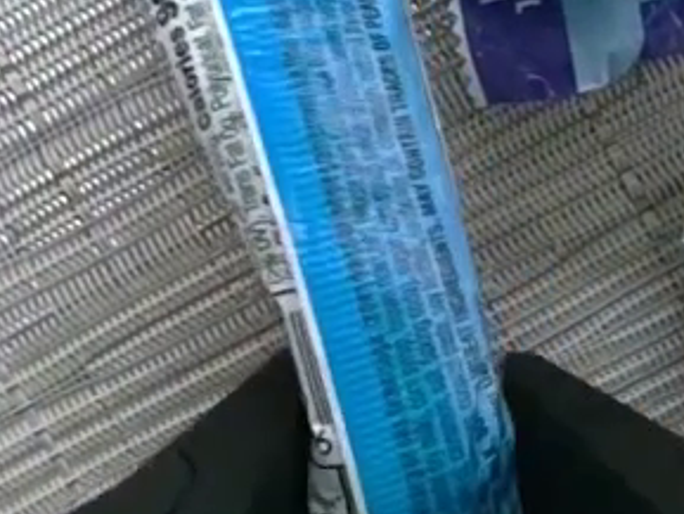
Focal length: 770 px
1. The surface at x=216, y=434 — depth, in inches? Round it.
around 3 in
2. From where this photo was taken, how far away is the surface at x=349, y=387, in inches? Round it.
around 3 in
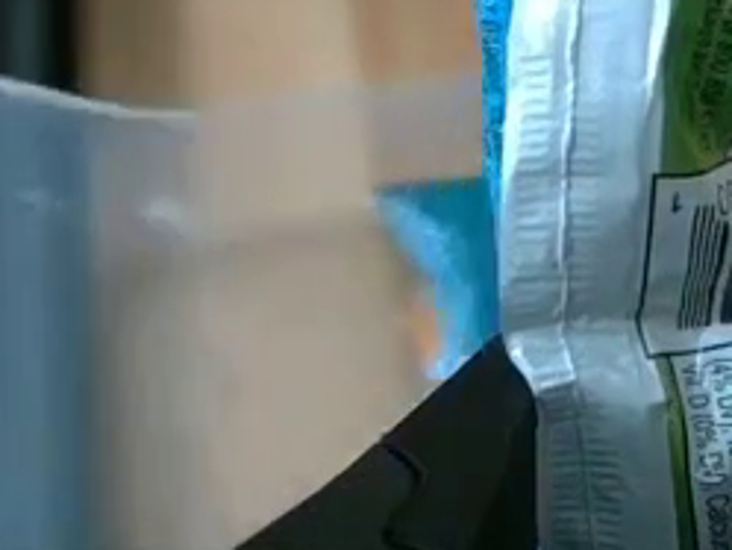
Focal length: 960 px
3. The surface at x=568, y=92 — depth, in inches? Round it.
around 3 in
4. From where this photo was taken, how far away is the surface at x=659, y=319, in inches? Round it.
around 3 in
